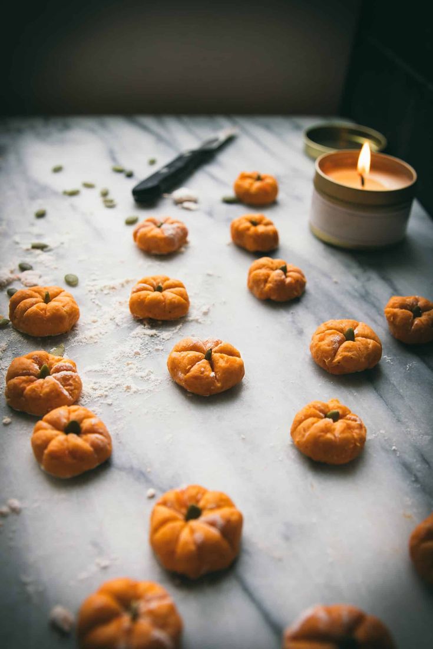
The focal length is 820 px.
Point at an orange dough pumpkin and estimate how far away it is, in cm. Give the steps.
Position in the image: (195, 531)
Endpoints: (150, 521), (240, 541)
Span in pixels = √((240 − 150)² + (541 − 521)²) = 92 px
Actual span ≈ 4.2 cm
Distance from the camera = focal length × actual span / span in pixels = 820 × 4.2 / 92 = 37.4 cm
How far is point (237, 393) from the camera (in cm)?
44.3
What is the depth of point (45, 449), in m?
0.40
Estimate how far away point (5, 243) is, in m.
0.53
